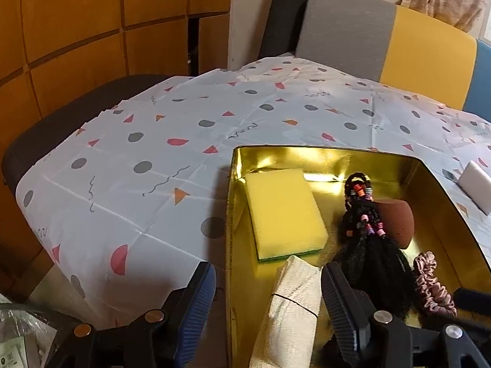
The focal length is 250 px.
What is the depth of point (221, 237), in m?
0.271
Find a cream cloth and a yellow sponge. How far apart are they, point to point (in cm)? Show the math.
Cream cloth: pixel (285, 336), depth ≈ 16.9 cm
Yellow sponge: pixel (288, 225), depth ≈ 25.2 cm
Offset across the image ≈ 7.7 cm
Depth offset = 25.2 − 16.9 = 8.3 cm
Straight-line distance = √(offset across the image² + depth offset²) = √(7.7² + 8.3²) = 11.3 cm
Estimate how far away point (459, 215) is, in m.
0.252
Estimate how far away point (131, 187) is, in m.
0.317
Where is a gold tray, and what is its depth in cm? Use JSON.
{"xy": [398, 176], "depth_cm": 35.9}
